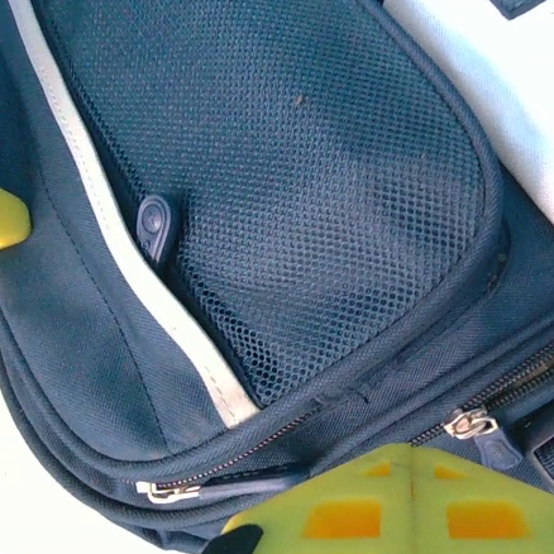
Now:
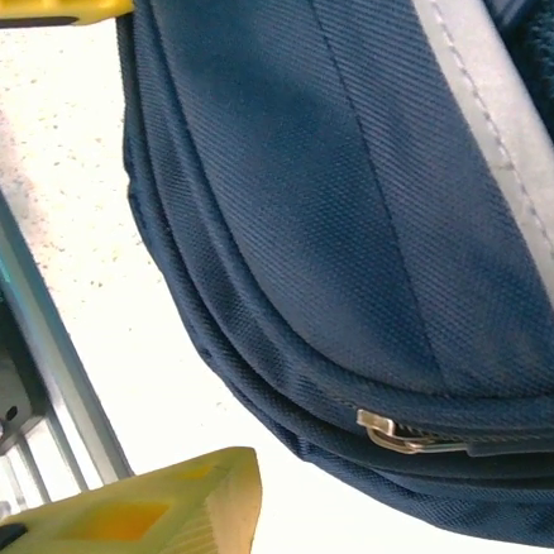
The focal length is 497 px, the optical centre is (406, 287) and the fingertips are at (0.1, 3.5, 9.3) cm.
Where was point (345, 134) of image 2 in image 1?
[110, 329]
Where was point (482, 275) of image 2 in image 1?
[179, 386]
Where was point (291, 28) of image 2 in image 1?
[75, 275]
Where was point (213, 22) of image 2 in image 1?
[30, 282]
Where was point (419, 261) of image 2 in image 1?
[152, 387]
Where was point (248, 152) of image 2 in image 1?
[55, 352]
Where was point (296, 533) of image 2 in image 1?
out of view
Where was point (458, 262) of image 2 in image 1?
[168, 382]
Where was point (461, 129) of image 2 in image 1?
[156, 317]
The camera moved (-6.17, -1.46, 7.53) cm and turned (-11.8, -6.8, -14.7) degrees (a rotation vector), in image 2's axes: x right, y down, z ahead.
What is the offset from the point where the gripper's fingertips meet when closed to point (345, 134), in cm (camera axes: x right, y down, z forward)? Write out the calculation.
In image 1: (110, 329)
Lens distortion: small
Without the rotation = (110, 329) rotated by (11.8, 6.8, 14.7) degrees = (192, 161)
Parallax in x = 192 - 345 = -153 px
Pixels from centre = 192 - 406 = -214 px
Depth = (focal length · move right - pixels from centre · move ahead) / parallax = (497 · (-6.17) - (-214) · 7.53) / (-153) = (-3066.49 - (-1611.42)) / (-153) = -1455.07 / (-153) = 9.5 cm
Right of the camera = (x - centre x) · depth / focal length = (345 - 406) · 9.5 / 497 = -1.2 cm
Down from the camera = (y - centre y) · depth / focal length = (134 - 287) · 9.5 / 497 = -2.9 cm
From the fingertips = (right, down, depth) - fingertips = (-1.2, -2.9, 9.5) - (0.1, 3.5, 9.3) = (-1.3, -6.4, 0.2) cm
Between the fingers? no
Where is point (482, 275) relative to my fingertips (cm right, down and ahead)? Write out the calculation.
In image 1: (179, 386)
Lens distortion: small
Without the rotation = (179, 386) rotated by (11.8, 6.8, 14.7) degrees = (244, 231)
Parallax in x = 244 - 482 = -238 px
Pixels from centre = 244 - 406 = -162 px
Depth = (focal length · move right - pixels from centre · move ahead) / parallax = (497 · (-6.17) - (-162) · 7.53) / (-238) = (-3066.49 - (-1219.86)) / (-238) = -1846.63 / (-238) = 7.8 cm
Right of the camera = (x - centre x) · depth / focal length = (482 - 406) · 7.8 / 497 = 1.2 cm
Down from the camera = (y - centre y) · depth / focal length = (275 - 287) · 7.8 / 497 = -0.2 cm
From the fingertips = (right, down, depth) - fingertips = (1.2, -0.2, 7.8) - (0.1, 3.5, 9.3) = (1.1, -3.7, -1.5) cm
Between the fingers? no
